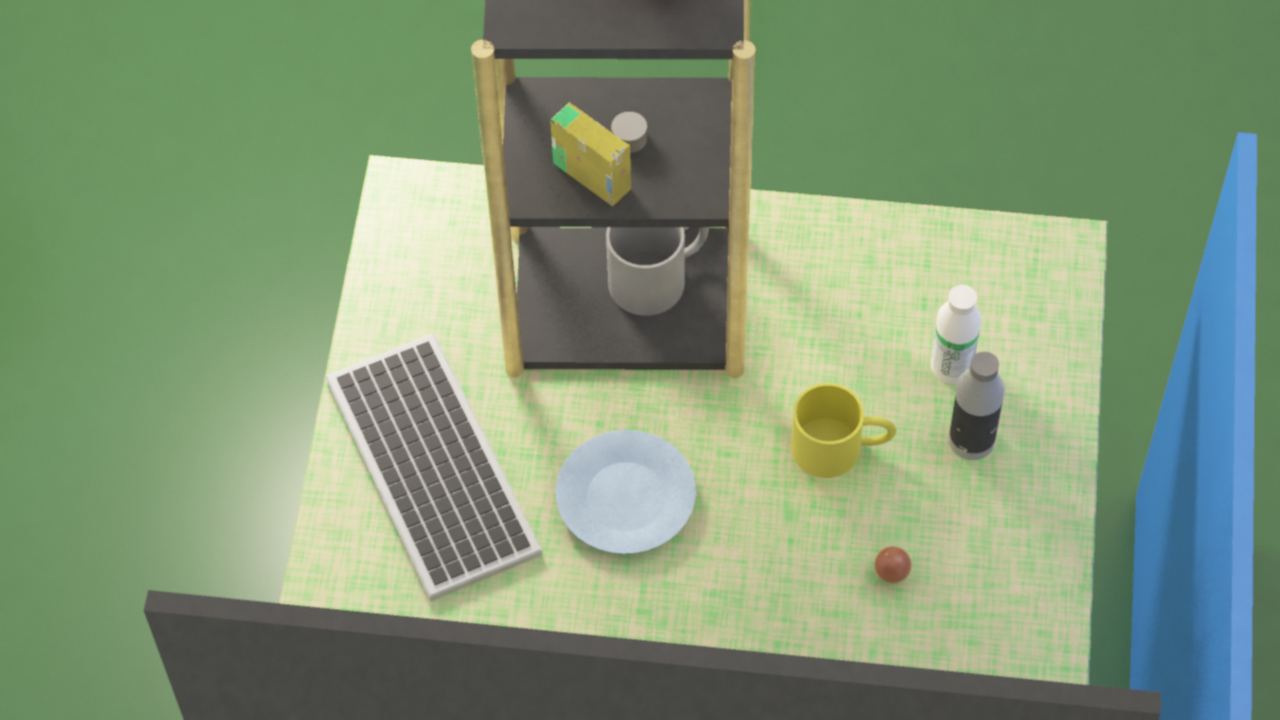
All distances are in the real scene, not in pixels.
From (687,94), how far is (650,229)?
0.239 m

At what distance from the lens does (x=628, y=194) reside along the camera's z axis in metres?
2.956

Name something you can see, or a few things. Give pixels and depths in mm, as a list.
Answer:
- keyboard [433,467]: 3122 mm
- mug [832,430]: 3150 mm

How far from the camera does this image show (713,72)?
4218 millimetres

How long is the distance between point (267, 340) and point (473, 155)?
41.5cm

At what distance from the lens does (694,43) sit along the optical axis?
2698mm

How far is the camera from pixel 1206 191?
4098 mm

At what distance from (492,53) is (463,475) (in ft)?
1.929

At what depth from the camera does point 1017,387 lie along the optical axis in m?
3.180

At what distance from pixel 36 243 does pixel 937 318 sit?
1.528 meters

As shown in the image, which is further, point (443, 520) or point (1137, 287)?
point (1137, 287)

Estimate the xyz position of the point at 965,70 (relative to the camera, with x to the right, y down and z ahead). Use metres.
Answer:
(0.476, -0.424, 4.214)

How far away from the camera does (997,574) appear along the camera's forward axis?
10.045 feet

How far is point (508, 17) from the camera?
271.7 cm

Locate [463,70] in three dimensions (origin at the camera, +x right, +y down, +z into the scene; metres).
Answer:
(-0.259, -0.425, 4.226)

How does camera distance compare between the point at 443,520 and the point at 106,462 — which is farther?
the point at 106,462

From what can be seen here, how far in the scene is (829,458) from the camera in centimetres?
308.7

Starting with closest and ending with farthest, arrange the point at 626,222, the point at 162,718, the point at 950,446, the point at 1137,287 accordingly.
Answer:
the point at 626,222, the point at 950,446, the point at 162,718, the point at 1137,287
